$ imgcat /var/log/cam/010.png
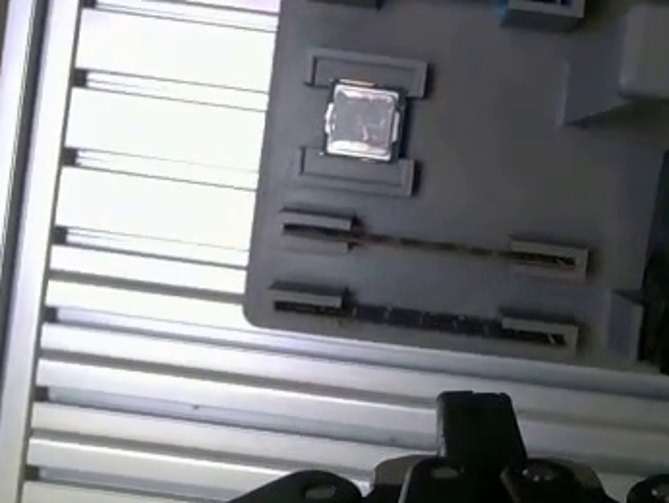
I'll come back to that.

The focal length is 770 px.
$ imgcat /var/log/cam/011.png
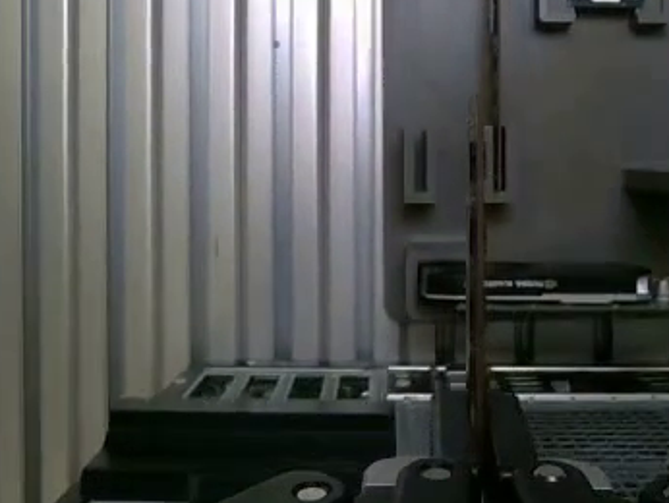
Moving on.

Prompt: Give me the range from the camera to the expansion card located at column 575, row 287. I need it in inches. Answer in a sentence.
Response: From the lens, the expansion card located at column 575, row 287 is about 11.5 inches away.

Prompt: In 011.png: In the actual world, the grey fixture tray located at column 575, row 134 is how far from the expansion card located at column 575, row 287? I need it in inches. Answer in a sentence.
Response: The vector from the grey fixture tray located at column 575, row 134 to the expansion card located at column 575, row 287 has a length of 3.8 inches.

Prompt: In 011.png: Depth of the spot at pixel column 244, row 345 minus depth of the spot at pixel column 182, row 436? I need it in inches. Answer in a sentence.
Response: Depth-wise, the spot at pixel column 244, row 345 exceeds the spot at pixel column 182, row 436 by 5.5 inches.

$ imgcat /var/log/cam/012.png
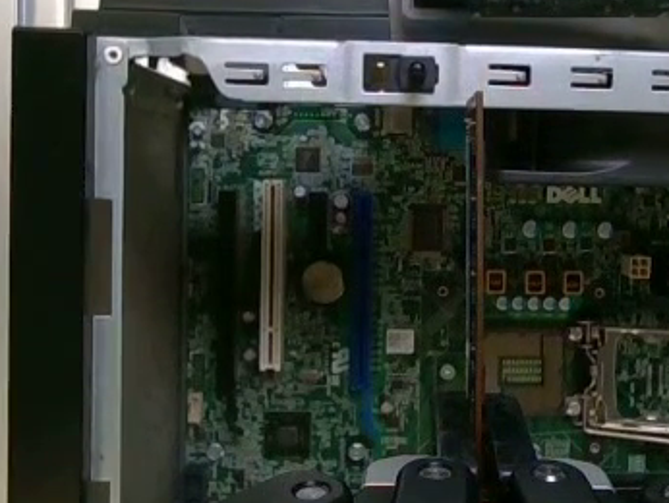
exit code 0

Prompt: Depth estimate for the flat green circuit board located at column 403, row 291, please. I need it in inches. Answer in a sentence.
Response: From the lens, the flat green circuit board located at column 403, row 291 is about 14.2 inches away.

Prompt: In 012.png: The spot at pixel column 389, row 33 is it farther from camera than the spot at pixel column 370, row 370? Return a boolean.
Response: False

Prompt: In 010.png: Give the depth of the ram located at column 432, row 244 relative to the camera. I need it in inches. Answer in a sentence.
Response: The ram located at column 432, row 244 lies at roughly 14.5 inches from the camera.

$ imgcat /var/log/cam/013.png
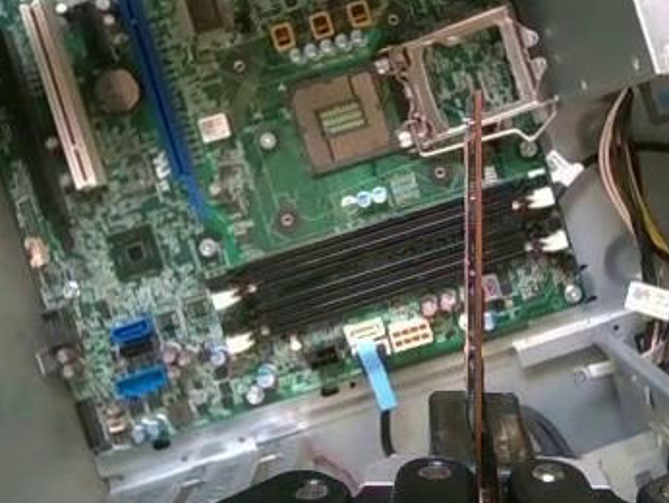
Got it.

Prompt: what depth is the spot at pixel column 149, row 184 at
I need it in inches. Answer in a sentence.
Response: Relative to the camera, the spot at pixel column 149, row 184 sits at a depth of 14.3 inches.

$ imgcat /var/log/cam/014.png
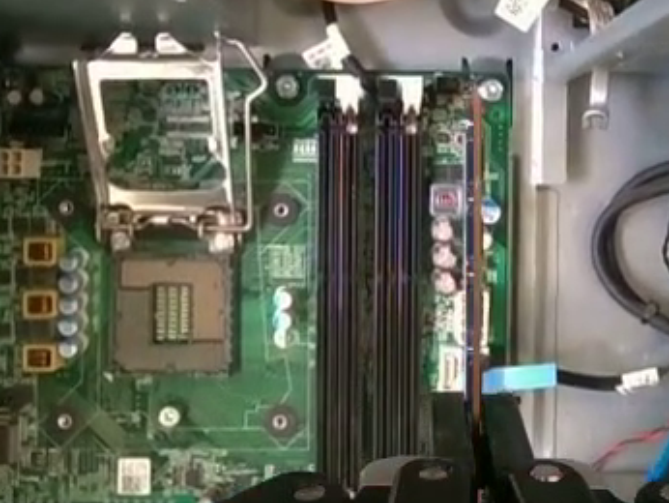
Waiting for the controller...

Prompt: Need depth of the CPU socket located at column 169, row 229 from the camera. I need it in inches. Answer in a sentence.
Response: From the viewpoint of this photo, the CPU socket located at column 169, row 229 is 10.8 inches away.

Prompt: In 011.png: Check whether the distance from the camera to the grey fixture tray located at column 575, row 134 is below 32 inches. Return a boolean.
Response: True

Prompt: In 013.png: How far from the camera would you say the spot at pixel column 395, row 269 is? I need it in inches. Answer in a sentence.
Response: The depth of the spot at pixel column 395, row 269 is 14.0 inches.

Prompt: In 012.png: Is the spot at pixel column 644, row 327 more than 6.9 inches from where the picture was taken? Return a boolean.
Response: True

